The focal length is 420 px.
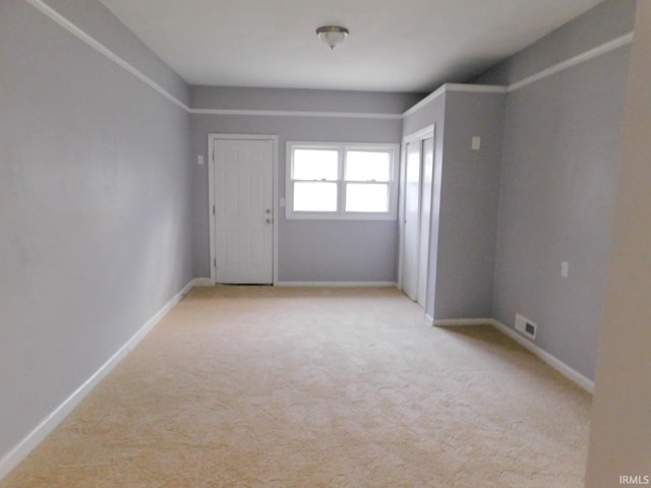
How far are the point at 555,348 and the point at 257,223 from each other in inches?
152

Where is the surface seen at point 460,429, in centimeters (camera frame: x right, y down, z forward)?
(78, 108, 244)

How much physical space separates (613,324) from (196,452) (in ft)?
6.56

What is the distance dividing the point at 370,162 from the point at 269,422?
4.11 m

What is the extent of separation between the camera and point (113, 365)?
316 cm

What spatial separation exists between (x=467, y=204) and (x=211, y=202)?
131 inches

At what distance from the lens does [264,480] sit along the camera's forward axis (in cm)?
199

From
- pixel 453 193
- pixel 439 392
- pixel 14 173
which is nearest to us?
pixel 14 173

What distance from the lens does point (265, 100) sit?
18.2 feet

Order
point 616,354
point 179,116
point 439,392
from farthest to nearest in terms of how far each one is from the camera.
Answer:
point 179,116 → point 439,392 → point 616,354

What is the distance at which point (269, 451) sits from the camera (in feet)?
7.23

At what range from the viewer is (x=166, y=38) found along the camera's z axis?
3.66 meters

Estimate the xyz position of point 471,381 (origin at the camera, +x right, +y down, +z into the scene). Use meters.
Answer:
(1.06, 1.00, 3.06)

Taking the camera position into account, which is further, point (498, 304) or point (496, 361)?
point (498, 304)

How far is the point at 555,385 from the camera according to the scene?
3.01 m

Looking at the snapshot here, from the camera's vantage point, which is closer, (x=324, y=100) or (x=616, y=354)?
(x=616, y=354)

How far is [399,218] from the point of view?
5820 mm

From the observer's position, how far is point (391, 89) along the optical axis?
5512 millimetres

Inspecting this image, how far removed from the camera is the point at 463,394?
2861 mm

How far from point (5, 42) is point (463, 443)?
306cm

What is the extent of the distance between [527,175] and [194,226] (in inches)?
160

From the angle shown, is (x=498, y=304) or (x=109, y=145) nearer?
(x=109, y=145)

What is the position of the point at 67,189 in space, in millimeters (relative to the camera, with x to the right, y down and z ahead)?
(-1541, -325, 2516)
